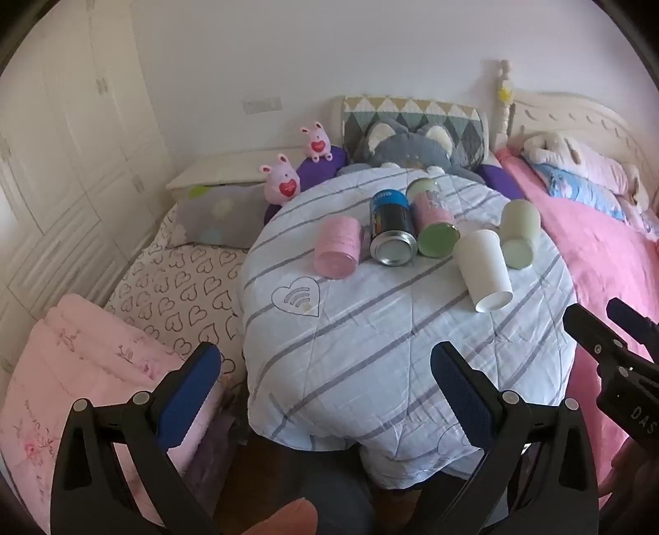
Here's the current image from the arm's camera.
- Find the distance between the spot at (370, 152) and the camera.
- 98.8 centimetres
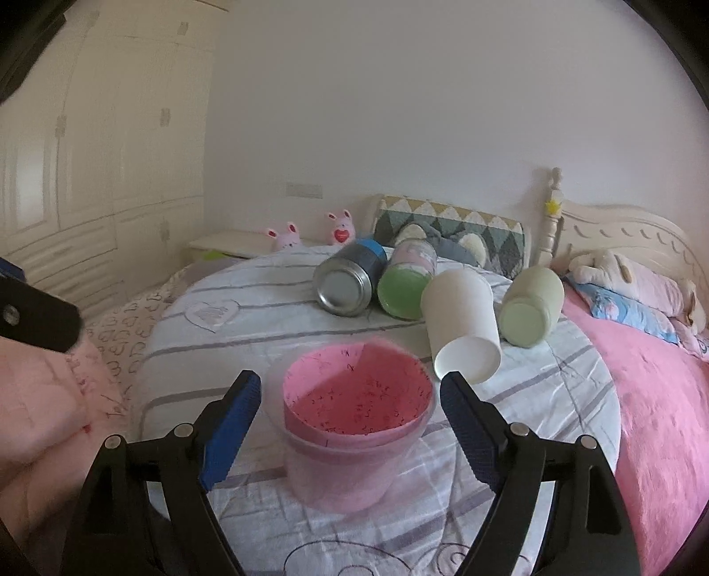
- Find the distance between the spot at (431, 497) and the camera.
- 11.2 centimetres
